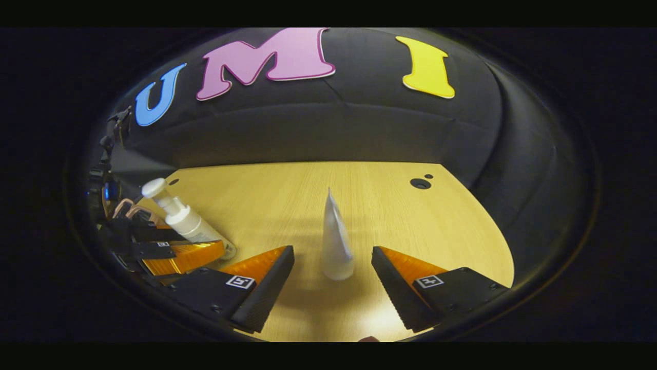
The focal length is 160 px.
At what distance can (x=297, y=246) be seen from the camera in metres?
0.213

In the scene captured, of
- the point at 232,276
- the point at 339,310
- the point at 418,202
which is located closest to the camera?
the point at 232,276

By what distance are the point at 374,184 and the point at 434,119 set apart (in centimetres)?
30.3

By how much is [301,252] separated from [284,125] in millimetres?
358

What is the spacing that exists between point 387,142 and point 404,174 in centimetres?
11.9

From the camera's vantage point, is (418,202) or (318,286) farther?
(418,202)

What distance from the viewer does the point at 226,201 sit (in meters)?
0.300

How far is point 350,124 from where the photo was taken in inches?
14.25

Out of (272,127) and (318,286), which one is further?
(272,127)

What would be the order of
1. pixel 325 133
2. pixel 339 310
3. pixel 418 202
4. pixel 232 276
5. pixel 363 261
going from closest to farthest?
pixel 232 276, pixel 339 310, pixel 363 261, pixel 418 202, pixel 325 133

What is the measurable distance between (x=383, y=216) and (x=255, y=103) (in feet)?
1.429

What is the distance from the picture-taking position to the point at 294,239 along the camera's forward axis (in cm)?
22.3

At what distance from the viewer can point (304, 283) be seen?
16.5 cm

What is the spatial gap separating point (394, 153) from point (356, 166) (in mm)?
137

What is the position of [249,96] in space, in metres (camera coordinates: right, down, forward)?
(-0.211, -0.305, 0.274)

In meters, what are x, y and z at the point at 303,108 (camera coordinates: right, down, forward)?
(-0.064, -0.255, 0.324)

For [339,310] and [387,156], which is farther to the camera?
[387,156]

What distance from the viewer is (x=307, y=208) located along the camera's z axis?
0.914 ft

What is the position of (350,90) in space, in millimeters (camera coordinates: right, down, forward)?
(51, -291, 280)

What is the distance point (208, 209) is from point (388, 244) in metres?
0.387

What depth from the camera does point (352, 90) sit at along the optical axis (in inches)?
10.93

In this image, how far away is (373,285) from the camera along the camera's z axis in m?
0.157

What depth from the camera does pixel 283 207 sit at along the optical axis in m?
0.281
